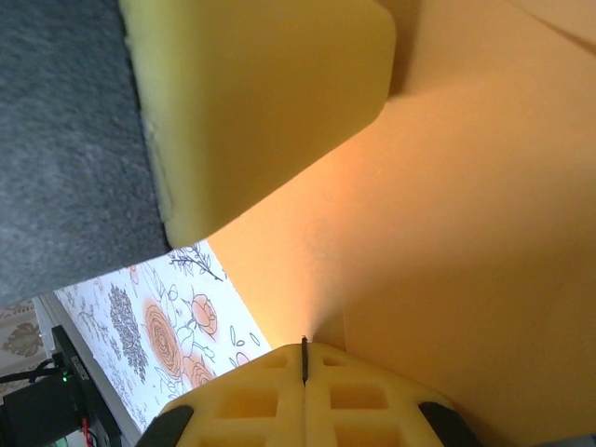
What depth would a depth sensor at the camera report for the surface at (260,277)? 4.1 inches
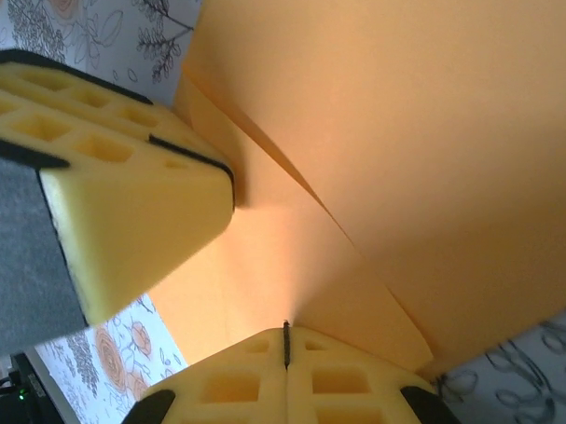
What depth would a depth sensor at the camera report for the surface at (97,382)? 9.4 inches
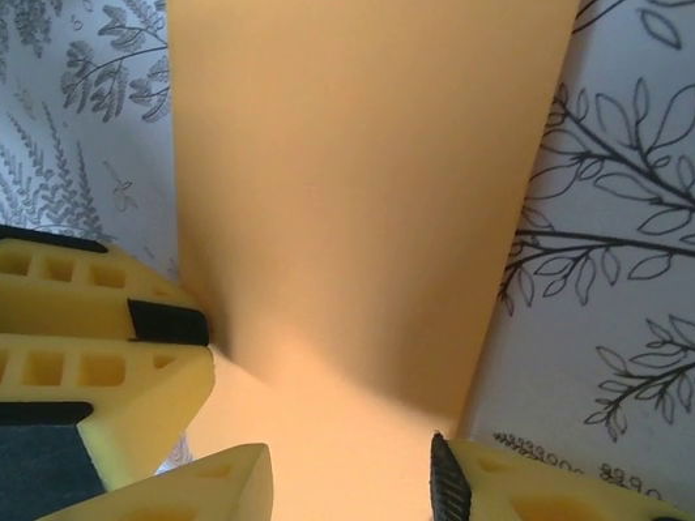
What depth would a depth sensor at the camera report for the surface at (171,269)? 6.2 inches
